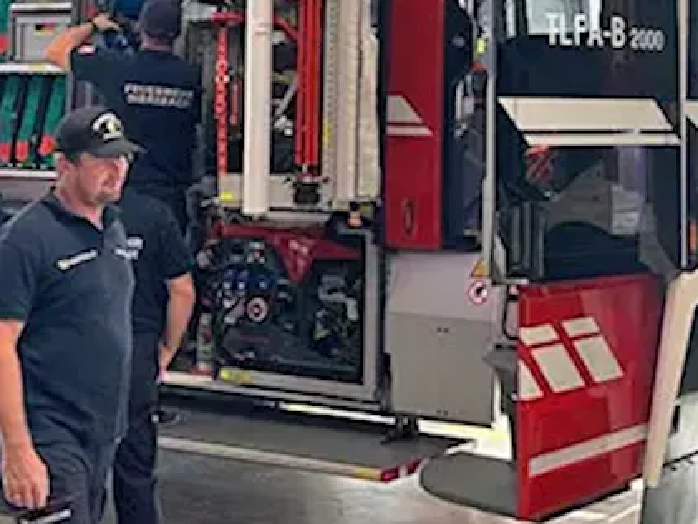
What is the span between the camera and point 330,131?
5920 mm

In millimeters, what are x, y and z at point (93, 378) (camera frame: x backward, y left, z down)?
(-3915, 624, 287)

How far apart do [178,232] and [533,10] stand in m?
1.35

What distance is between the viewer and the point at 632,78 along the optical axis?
5136 millimetres

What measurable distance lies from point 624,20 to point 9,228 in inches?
89.3

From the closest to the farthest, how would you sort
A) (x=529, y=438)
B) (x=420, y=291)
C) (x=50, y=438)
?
(x=50, y=438) < (x=529, y=438) < (x=420, y=291)

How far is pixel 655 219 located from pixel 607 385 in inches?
23.6

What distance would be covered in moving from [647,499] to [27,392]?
7.75 ft

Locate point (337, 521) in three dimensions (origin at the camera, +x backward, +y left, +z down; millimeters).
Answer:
(-6972, 43, 1158)

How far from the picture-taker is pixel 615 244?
5.29 meters

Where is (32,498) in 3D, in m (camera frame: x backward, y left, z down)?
(-3.75, 0.74, 0.55)

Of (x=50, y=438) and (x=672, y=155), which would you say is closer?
(x=50, y=438)

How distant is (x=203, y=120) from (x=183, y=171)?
1.38 feet

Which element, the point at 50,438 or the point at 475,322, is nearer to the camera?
the point at 50,438

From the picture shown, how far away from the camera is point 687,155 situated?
205 inches

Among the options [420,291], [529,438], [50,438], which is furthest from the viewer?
[420,291]

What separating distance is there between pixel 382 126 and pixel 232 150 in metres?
0.70

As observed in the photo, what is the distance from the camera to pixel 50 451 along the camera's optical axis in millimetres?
3852

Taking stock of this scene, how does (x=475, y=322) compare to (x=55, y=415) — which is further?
(x=475, y=322)

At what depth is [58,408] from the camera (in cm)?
389

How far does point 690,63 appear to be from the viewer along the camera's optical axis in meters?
5.20

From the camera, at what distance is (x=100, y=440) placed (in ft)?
13.0

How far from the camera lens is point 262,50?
19.3ft
